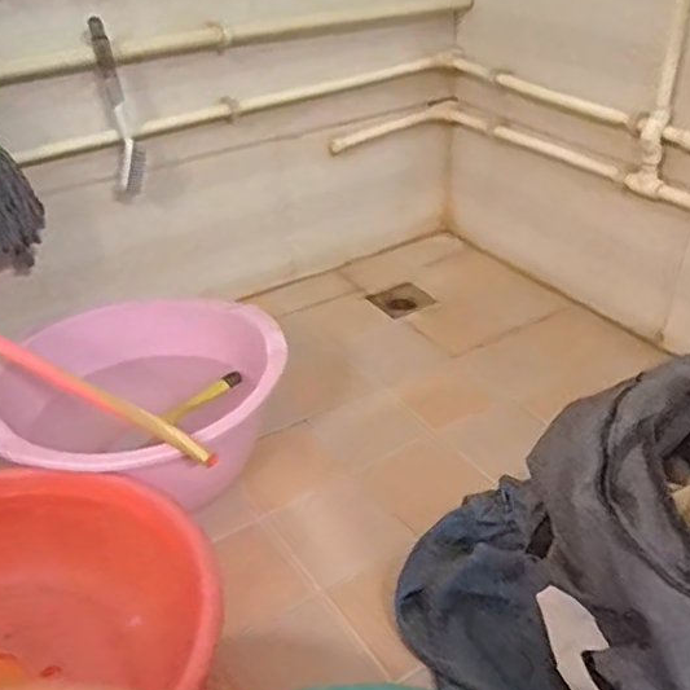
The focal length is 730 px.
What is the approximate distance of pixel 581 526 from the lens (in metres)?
0.515

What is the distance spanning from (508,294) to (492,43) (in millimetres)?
485

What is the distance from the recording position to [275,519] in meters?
0.971

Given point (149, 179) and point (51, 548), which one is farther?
point (149, 179)

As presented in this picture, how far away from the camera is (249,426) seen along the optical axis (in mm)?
904

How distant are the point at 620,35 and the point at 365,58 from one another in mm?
464

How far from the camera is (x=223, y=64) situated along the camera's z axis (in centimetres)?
123.3

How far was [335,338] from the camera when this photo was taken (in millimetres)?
1332

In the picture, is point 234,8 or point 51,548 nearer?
point 51,548

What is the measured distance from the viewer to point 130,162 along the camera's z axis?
3.827 feet

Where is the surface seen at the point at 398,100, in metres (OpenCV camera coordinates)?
(0.104, -0.466, 1.446)

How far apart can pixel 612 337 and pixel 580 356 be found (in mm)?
78

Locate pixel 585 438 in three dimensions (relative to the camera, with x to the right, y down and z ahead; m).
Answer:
(0.188, 0.073, 0.555)

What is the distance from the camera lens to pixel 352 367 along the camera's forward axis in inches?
49.34

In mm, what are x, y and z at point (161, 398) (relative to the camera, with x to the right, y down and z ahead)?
(-286, 85, 1150)

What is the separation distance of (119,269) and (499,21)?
852 millimetres

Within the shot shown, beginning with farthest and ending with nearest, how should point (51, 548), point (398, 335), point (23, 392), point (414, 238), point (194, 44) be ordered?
point (414, 238) > point (398, 335) > point (194, 44) > point (23, 392) > point (51, 548)

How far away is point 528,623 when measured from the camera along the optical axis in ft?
2.509

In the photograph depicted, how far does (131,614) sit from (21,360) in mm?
330

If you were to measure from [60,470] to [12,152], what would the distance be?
52.6 centimetres

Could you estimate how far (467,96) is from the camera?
146.3 cm

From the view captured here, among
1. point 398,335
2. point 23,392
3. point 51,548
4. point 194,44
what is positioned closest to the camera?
point 51,548
